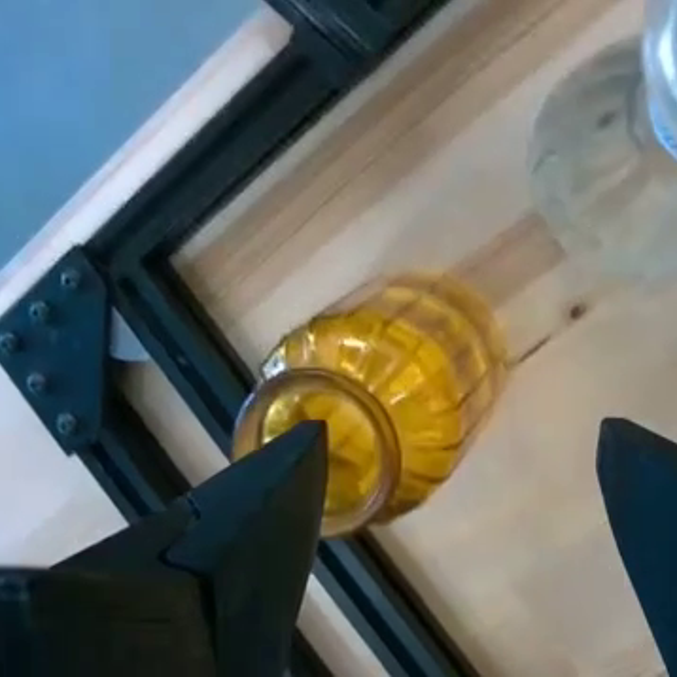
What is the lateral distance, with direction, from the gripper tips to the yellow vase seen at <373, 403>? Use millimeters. left: 19 mm
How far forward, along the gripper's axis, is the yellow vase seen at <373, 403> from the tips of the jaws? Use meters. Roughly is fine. about 0.02 m
